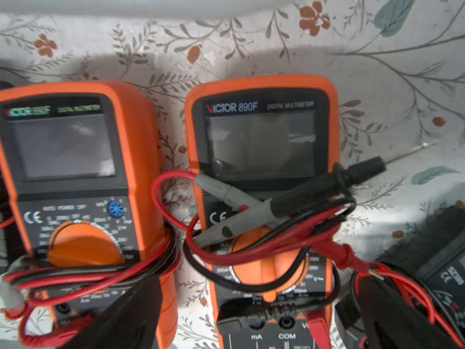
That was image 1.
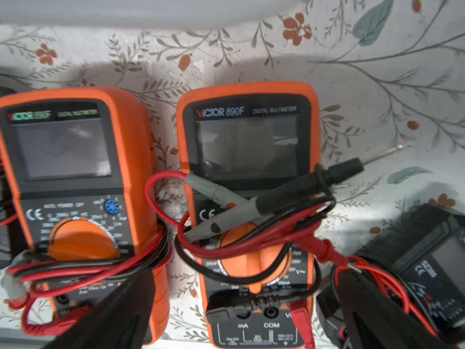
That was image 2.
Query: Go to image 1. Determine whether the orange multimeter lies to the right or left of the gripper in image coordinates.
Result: Left.
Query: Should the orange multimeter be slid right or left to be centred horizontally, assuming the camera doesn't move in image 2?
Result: Right.
